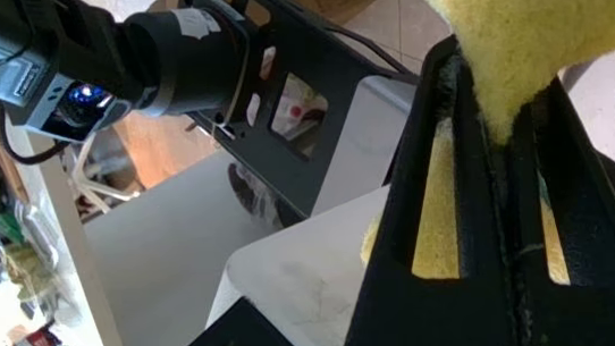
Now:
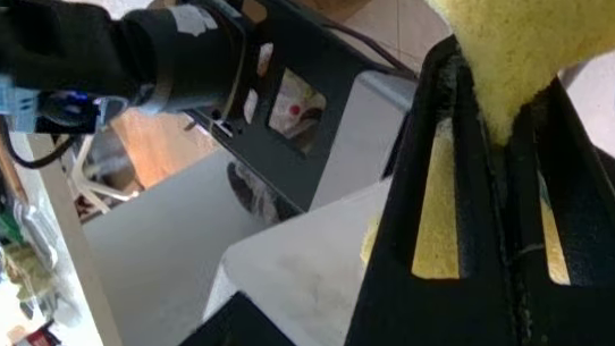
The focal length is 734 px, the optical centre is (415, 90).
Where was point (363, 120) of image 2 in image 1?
[366, 125]
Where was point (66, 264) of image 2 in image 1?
[67, 264]
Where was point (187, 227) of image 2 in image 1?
[188, 227]
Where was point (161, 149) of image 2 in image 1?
[162, 149]
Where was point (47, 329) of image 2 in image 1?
[47, 329]
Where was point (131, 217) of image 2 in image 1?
[132, 217]
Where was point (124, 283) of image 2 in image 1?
[124, 283]
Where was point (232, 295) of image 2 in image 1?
[235, 301]
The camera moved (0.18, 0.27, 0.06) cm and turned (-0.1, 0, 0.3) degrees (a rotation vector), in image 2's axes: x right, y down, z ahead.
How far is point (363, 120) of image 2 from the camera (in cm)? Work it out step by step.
Match in image 1: (366, 125)
Lens distortion: small
With the camera's turn undone = (366, 125) rotated by (0.1, 0, -0.3) degrees = (366, 124)
Shift in y = 124 - 120 = 4 px, too small to triangulate
Depth ≈ 54.9 cm
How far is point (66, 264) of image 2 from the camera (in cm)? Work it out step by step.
Match in image 1: (67, 264)
Lens distortion: small
With the camera's turn undone = (67, 264) rotated by (0.1, 0, -0.3) degrees = (68, 264)
Shift in x = 68 - 66 = 2 px, too small to triangulate
Depth ≈ 140.8 cm
